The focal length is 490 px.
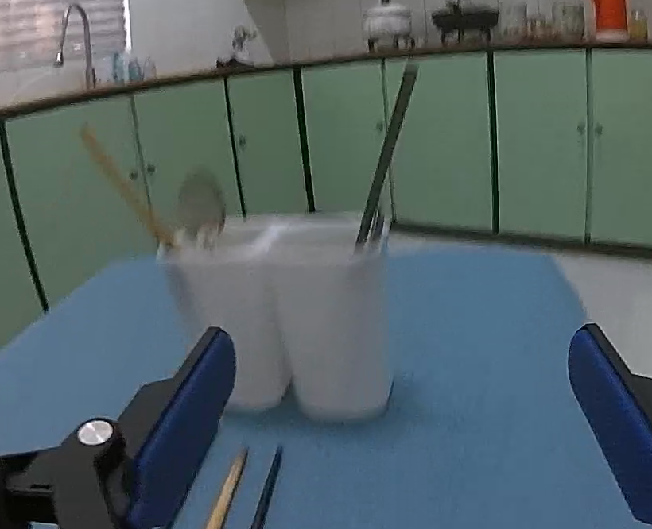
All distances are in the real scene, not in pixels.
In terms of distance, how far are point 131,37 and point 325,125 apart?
104.4cm

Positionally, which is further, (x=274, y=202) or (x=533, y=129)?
(x=274, y=202)

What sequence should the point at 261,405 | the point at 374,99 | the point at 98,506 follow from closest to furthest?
the point at 98,506
the point at 261,405
the point at 374,99

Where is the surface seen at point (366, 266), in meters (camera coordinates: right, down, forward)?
(0.024, 0.001, 0.285)

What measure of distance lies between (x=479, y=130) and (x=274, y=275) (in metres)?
1.643

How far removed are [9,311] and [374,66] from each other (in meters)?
1.679

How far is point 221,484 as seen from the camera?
28.2 cm

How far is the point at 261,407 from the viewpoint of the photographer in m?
0.350

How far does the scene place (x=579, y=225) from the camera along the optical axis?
5.336ft

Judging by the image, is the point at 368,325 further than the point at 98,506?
Yes

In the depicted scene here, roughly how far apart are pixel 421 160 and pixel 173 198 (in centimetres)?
100.1

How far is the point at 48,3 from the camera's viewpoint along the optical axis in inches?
65.17

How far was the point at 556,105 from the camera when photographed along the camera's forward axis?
1.505m

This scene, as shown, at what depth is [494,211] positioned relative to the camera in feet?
6.013

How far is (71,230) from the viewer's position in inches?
58.33

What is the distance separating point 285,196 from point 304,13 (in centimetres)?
123.5

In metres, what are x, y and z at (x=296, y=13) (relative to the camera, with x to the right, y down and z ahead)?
(-0.216, -1.504, 2.700)

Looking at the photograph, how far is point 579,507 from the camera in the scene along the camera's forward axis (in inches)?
8.59

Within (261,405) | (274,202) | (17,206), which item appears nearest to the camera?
(261,405)

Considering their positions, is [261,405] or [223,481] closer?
[223,481]

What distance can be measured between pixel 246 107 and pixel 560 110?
1265 mm

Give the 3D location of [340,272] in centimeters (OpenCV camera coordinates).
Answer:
(0.8, 0.4, 28.3)

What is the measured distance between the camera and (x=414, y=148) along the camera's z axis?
194.6cm
